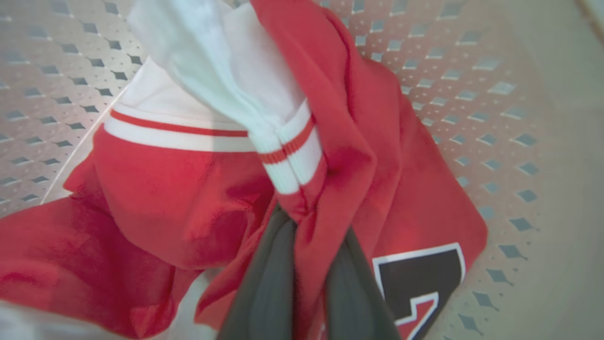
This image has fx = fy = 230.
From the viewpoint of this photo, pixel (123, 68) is 4.8 in away.
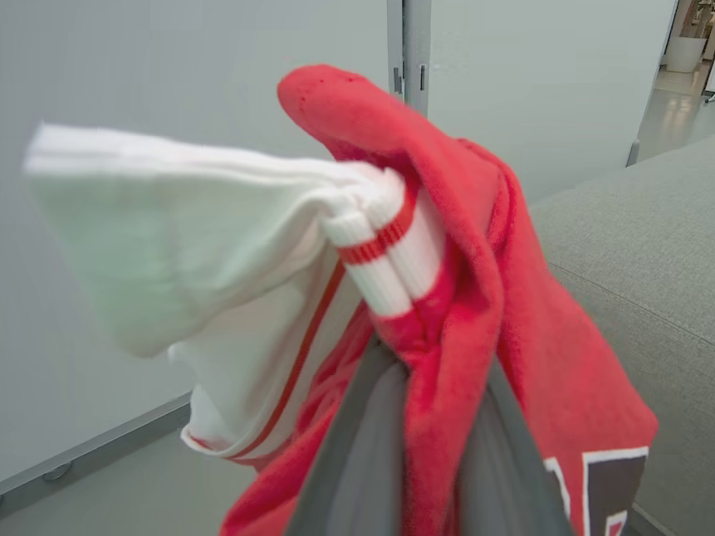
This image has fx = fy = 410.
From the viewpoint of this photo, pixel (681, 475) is 13.1 in away.
